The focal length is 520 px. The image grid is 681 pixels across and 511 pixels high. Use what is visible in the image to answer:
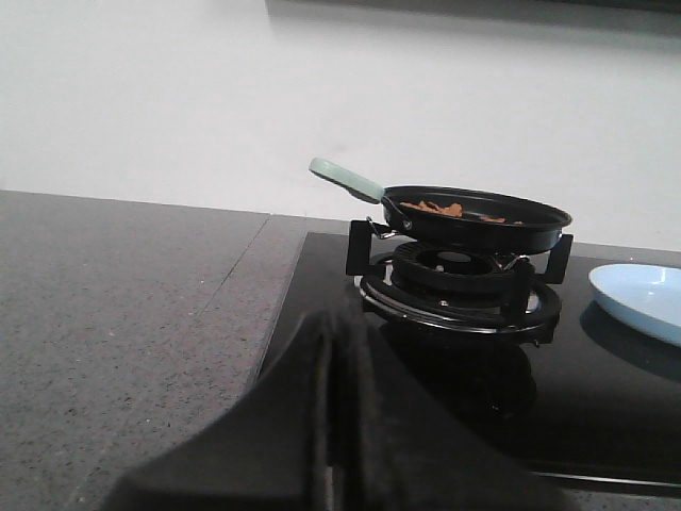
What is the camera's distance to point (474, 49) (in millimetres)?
686

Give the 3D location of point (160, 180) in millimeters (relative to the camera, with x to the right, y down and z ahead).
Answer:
(-257, -73, 742)

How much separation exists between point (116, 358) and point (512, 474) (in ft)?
1.050

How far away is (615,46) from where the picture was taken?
68.3 centimetres

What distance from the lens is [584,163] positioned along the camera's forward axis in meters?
0.725

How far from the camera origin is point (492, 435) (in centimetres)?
28.2

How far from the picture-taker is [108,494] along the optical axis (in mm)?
224

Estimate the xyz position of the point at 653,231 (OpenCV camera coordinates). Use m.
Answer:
(0.445, -0.001, 0.750)

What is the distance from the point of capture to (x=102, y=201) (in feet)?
2.417

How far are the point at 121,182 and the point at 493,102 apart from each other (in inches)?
20.76

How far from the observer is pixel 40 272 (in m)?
0.466

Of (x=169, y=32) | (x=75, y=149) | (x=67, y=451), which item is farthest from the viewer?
(x=75, y=149)

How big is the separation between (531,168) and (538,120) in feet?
0.214

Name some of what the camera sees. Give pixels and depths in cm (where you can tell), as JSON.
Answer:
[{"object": "hob", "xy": [596, 426]}, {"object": "meat", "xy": [438, 209]}, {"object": "counter", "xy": [117, 318], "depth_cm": 38.6}]

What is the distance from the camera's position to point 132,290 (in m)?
0.441

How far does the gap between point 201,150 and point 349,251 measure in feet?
1.199

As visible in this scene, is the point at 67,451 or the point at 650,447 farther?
the point at 650,447

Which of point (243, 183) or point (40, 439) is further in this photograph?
point (243, 183)
